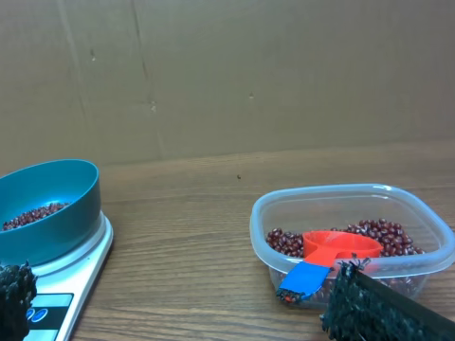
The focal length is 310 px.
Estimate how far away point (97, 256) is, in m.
0.36
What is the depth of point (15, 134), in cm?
67.8
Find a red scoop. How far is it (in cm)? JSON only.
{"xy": [353, 242], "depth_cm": 27.6}
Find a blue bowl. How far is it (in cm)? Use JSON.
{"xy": [62, 180], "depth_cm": 44.0}
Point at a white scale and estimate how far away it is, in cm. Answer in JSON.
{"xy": [66, 275], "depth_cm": 34.1}
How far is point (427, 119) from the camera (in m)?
0.54
